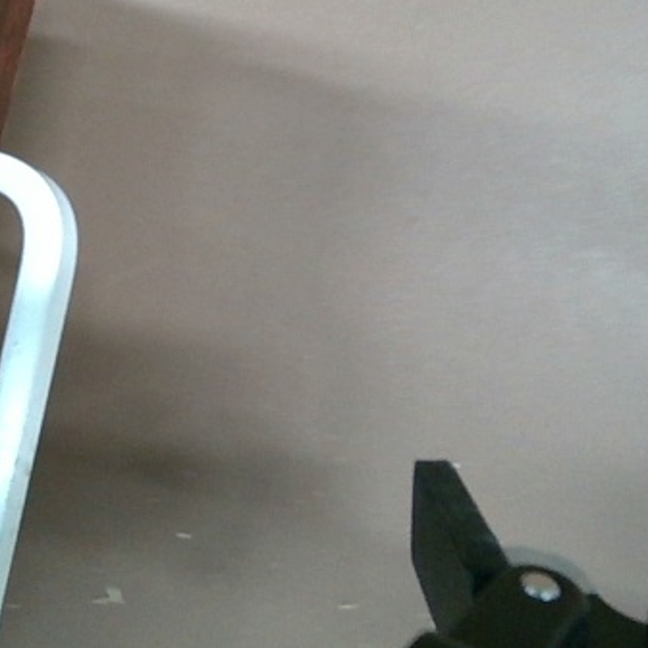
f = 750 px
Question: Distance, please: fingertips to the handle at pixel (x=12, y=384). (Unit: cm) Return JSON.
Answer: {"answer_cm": 4.9}

